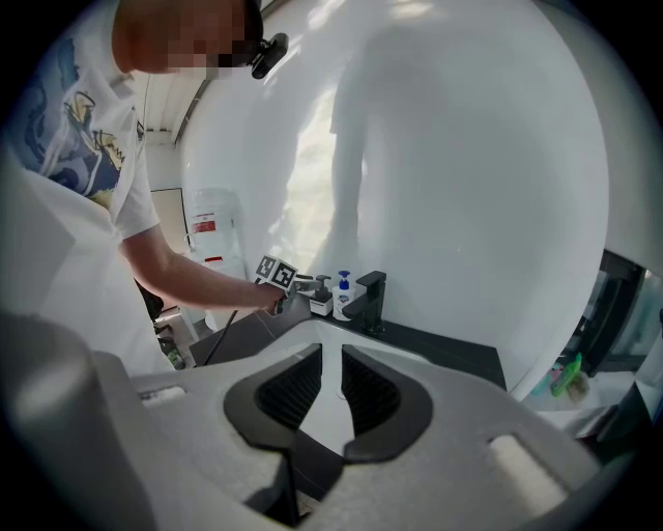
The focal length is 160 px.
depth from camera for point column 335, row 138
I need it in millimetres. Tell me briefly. Somewhere near 429 mm.
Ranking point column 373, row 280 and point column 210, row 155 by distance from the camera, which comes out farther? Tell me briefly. Looks like point column 210, row 155.
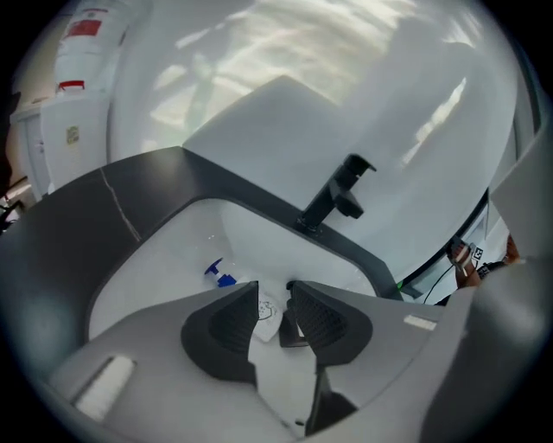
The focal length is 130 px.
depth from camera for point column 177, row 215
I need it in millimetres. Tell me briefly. Somewhere near 151 mm.
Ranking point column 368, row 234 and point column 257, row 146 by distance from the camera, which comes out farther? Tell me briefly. Looks like point column 368, row 234.
